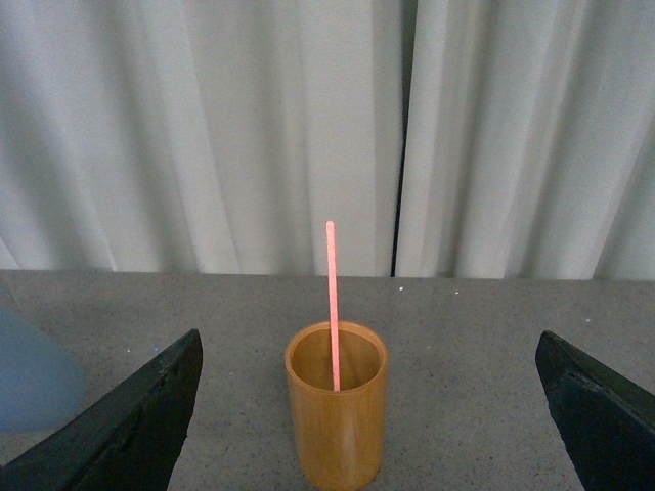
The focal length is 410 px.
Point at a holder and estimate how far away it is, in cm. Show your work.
Pixel: (336, 419)
Endpoints: (291, 406), (385, 406)
Span in pixels = 385 - 291 = 94 px
Real span: about 7.4 cm
Distance = focal length * real span / span in pixels = 410 * 7.4 / 94 = 32.3 cm
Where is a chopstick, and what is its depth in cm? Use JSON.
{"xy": [332, 306], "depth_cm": 34.8}
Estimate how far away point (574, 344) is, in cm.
50.8
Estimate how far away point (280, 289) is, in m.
0.613
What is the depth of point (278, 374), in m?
0.471
